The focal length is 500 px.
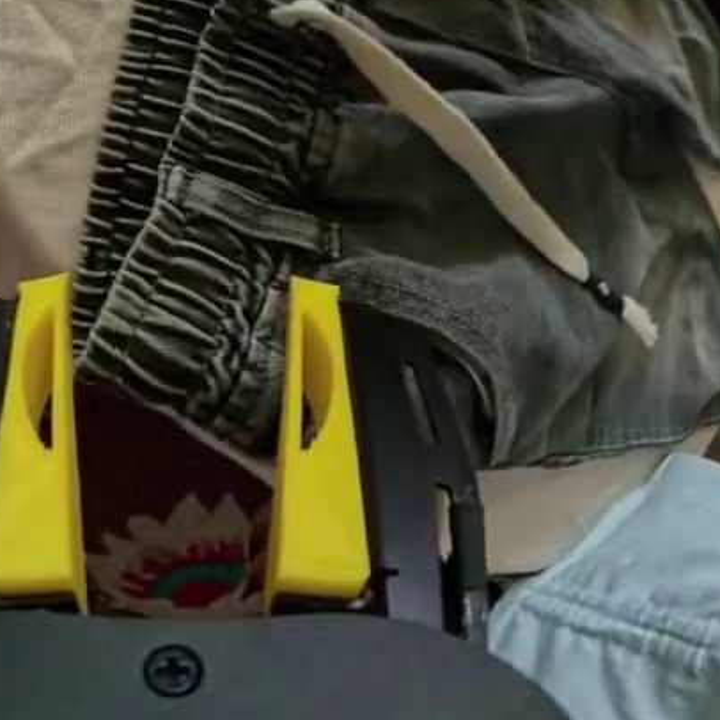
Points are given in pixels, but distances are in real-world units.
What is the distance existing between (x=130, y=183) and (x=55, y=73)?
0.06 meters

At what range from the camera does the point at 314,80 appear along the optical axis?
195 millimetres

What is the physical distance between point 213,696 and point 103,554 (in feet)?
1.01

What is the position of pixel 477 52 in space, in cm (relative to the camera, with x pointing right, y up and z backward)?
(7.7, 16.4, -25.0)

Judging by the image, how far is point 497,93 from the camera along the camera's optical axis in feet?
0.84

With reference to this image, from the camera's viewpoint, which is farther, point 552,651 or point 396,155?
point 552,651

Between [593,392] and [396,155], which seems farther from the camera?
[593,392]

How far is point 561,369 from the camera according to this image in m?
0.30

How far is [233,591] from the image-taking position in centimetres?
35.3

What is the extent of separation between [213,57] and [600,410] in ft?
1.22

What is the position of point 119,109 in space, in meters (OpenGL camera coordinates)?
(-0.091, 0.101, -0.165)

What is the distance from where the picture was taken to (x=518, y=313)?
10.28 inches

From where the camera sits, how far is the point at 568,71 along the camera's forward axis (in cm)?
29.0

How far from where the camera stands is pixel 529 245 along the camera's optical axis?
0.930 feet

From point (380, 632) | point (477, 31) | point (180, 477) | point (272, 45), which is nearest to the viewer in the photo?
point (380, 632)

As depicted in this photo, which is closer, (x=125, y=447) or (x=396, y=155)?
(x=396, y=155)

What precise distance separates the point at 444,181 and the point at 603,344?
190 mm

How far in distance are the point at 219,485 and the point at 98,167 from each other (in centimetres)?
23.3

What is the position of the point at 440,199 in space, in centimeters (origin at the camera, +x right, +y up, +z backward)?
(4.3, 7.6, -24.2)

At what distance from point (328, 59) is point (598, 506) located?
435 millimetres

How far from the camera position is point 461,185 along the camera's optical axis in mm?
248

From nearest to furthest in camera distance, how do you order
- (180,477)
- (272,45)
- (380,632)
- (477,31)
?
(380,632), (272,45), (477,31), (180,477)

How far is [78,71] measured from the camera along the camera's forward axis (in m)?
0.16
